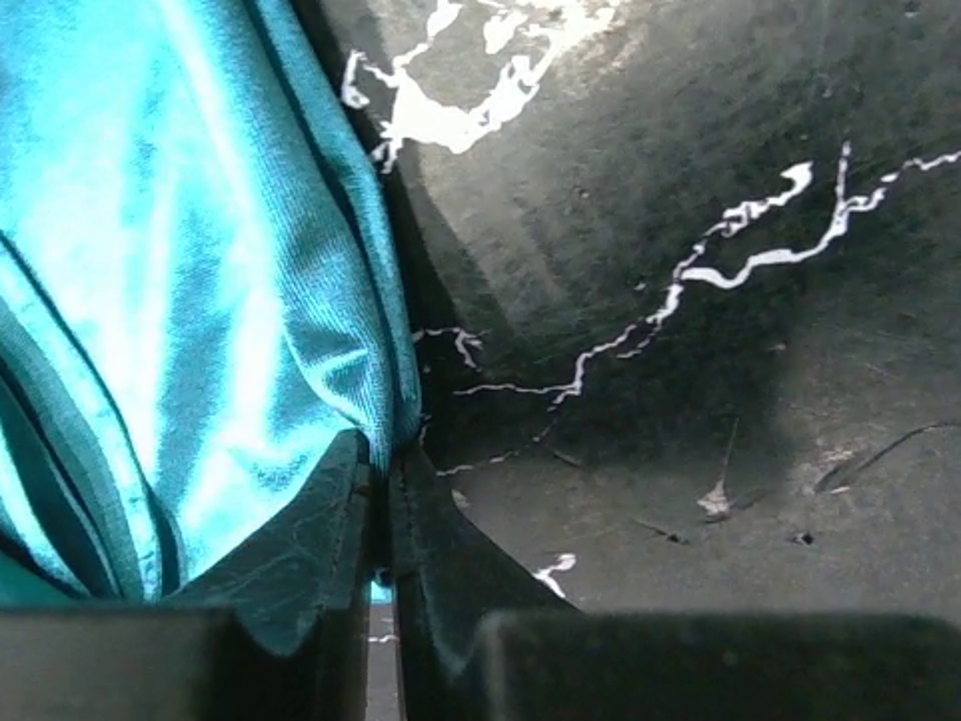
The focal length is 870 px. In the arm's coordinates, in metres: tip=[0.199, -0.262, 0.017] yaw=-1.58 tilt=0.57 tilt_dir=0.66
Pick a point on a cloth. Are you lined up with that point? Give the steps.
Cloth: pixel (82, 378)
Where the gripper would land: (387, 440)
Gap right in the picture ≈ -0.062 m
Gap up in the picture ≈ 0.002 m
Picture right, in the arm's axes = (cos(yaw), sin(yaw)) = (cos(-1.58), sin(-1.58)) = (-0.009, -1.000)
Picture up, in the arm's axes = (-sin(yaw), cos(yaw)) = (1.000, -0.009)
Move = gap right × picture right + gap up × picture up = -0.062 × (-0.009, -1.000) + 0.002 × (1.000, -0.009) = (0.003, 0.062) m
Goal = tip + move = (0.199, -0.262) + (0.003, 0.062) = (0.202, -0.200) m
Distance to move = √(0.003² + 0.062²) = 0.062 m
Lined up (within 0.02 m)? 0.062 ≥ 0.02, so no
